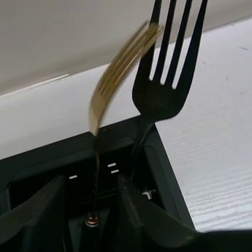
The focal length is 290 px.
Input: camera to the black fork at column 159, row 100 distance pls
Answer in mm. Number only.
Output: 130
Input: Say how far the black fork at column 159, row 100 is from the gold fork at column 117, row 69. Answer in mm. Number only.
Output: 23
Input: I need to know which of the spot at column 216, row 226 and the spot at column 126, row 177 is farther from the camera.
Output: spot at column 216, row 226
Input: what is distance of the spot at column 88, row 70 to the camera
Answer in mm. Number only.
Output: 340
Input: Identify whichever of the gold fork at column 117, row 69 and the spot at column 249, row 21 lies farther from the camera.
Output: spot at column 249, row 21
